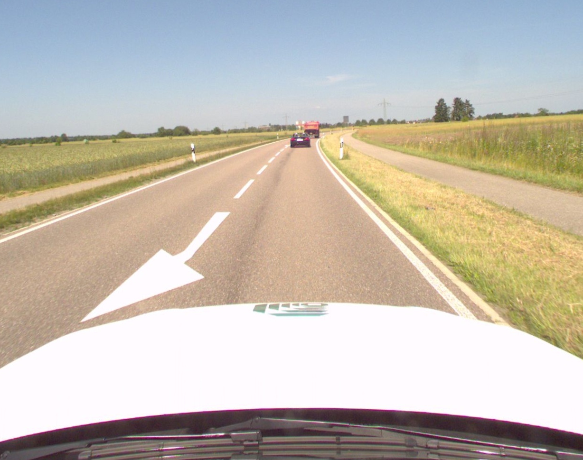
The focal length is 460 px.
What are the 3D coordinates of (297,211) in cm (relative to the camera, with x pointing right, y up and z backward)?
(11, 36, -869)

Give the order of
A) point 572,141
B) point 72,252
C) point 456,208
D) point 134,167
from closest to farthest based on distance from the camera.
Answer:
point 72,252
point 456,208
point 572,141
point 134,167

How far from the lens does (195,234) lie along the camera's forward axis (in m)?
6.94

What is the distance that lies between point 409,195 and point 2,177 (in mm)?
16139

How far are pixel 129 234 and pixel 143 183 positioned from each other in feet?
25.0

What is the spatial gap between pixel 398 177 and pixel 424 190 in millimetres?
3176

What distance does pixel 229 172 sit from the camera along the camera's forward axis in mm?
17008

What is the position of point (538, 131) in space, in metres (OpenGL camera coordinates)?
(11.69, 4.60, -21.53)

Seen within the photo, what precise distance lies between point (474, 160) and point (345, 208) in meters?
15.0

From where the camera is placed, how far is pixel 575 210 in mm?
9645

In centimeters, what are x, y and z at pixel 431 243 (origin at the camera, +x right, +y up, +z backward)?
(183, -14, -624)

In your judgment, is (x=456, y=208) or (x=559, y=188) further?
(x=559, y=188)

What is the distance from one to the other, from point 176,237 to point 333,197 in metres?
4.53

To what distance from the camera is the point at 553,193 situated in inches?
476

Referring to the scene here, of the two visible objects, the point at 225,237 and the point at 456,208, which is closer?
the point at 225,237

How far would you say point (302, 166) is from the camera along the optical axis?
1929 cm

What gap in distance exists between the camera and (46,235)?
7.03 metres

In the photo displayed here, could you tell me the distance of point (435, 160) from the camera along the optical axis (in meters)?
24.1

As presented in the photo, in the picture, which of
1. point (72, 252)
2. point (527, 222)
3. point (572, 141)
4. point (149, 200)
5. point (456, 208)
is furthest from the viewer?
point (572, 141)

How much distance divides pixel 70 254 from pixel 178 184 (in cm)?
768

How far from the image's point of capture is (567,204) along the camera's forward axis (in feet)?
33.8

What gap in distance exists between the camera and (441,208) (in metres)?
8.77

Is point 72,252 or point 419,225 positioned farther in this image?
point 419,225
